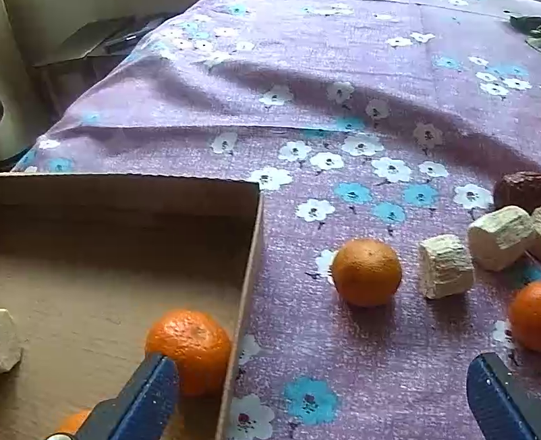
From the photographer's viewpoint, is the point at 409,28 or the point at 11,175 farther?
the point at 409,28

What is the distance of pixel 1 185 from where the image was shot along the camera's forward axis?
232mm

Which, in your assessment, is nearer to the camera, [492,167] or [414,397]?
[414,397]

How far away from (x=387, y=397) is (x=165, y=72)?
1.080ft

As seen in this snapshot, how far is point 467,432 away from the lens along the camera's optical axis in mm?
144

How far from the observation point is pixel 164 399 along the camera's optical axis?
0.104m

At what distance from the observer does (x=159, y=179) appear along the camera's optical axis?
8.29 inches

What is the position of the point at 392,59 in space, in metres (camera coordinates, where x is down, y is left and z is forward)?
(-0.155, -0.113, 0.365)

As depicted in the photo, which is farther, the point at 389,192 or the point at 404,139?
the point at 404,139

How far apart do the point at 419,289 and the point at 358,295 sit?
0.038 m

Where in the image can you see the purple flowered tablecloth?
(359, 72)

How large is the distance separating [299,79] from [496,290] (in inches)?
8.70

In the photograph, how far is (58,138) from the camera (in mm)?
319

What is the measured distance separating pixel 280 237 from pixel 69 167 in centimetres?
18.0

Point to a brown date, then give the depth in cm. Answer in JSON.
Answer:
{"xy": [525, 191], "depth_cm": 20.5}

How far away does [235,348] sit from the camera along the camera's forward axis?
15.0cm

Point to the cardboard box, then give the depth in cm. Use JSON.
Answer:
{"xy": [121, 189], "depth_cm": 22.0}

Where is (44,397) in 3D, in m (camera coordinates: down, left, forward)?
(0.083, 0.113, 0.167)

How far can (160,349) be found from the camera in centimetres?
15.3

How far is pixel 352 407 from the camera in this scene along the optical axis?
0.530 ft
